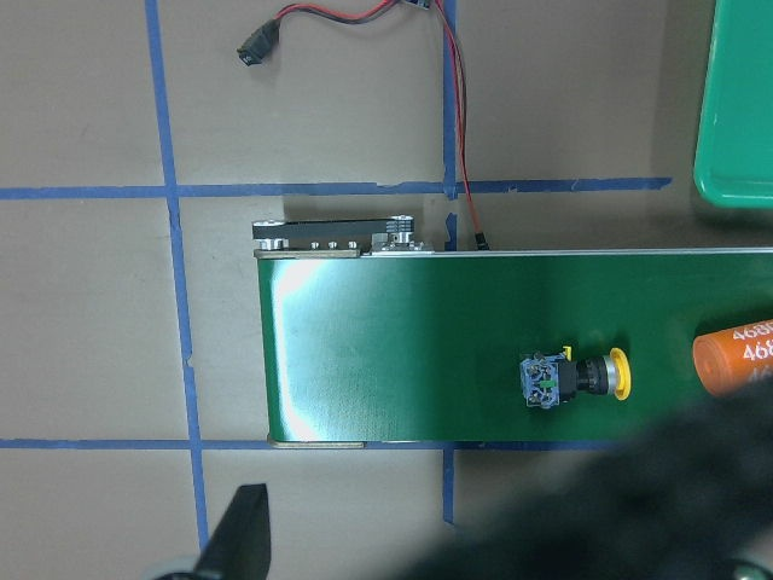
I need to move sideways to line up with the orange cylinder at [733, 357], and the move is 9 inches right.
